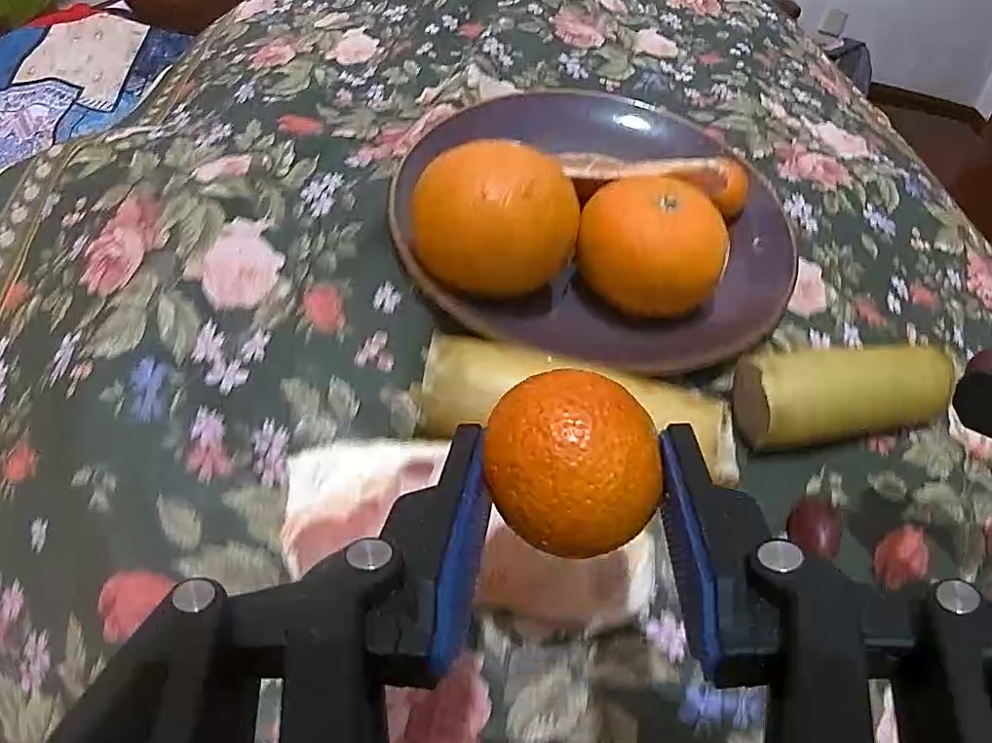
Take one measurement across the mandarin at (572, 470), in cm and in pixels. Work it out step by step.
Real size ≈ 3.7 cm
Edges: (555, 370), (588, 559)
Apparent size = √((588 − 555)² + (559 − 370)²) = 192 px
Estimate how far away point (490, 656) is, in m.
0.148
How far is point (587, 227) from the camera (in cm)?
23.7
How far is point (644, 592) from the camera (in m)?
0.166
